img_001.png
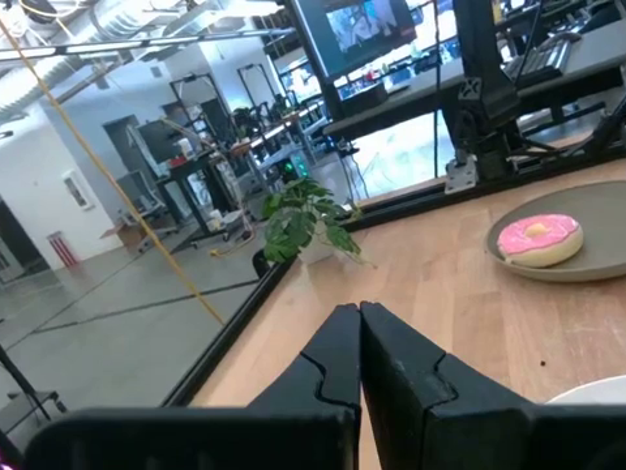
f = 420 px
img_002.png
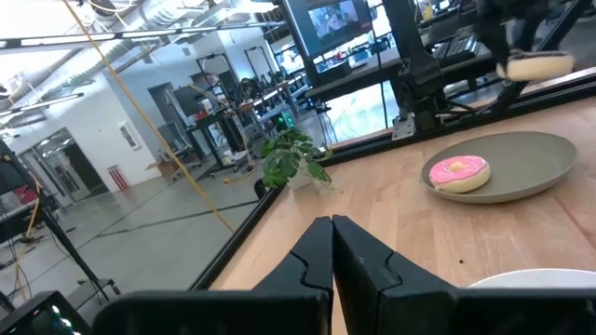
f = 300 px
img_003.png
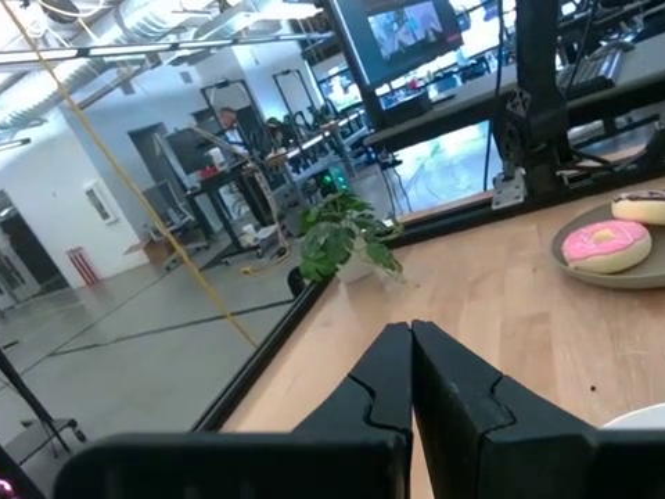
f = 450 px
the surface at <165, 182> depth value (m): 5.25
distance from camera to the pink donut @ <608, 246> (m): 0.44
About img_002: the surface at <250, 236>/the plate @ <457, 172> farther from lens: surface at <250, 236>
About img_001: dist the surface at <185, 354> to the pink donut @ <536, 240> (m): 2.50
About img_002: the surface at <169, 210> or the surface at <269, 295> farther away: surface at <169, 210>
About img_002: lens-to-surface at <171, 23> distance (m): 4.79
